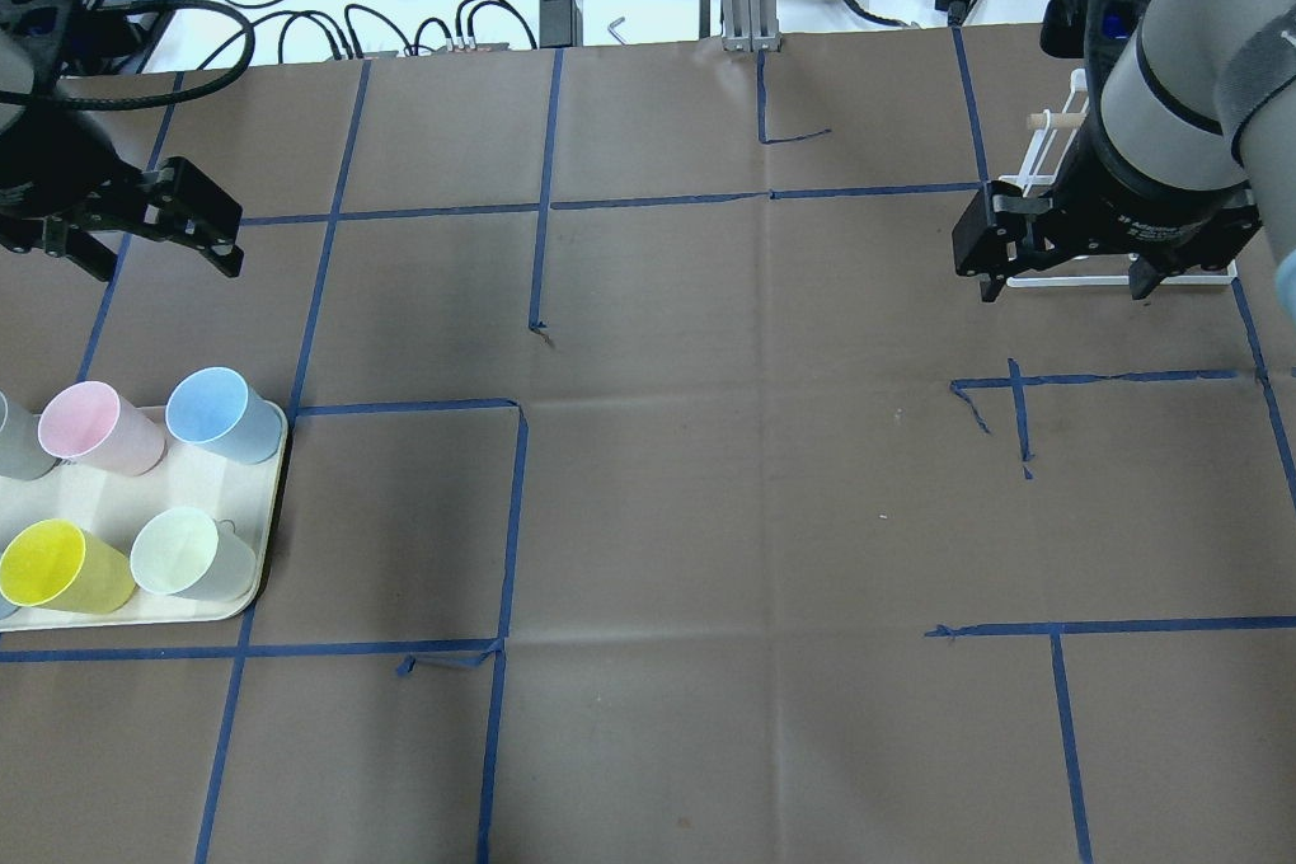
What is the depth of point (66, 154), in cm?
48.8
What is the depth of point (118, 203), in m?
0.536
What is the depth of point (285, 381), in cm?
91.7
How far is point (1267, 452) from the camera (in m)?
0.833
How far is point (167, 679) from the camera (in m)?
0.798
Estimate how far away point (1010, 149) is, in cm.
98.6
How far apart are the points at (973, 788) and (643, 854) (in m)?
0.274
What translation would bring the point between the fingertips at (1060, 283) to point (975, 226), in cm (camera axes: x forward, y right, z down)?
-7.5, -7.2, -2.0
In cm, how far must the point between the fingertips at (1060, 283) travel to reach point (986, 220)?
11.7
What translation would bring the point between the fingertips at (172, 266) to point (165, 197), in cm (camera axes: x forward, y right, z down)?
-9.9, 6.0, -2.5
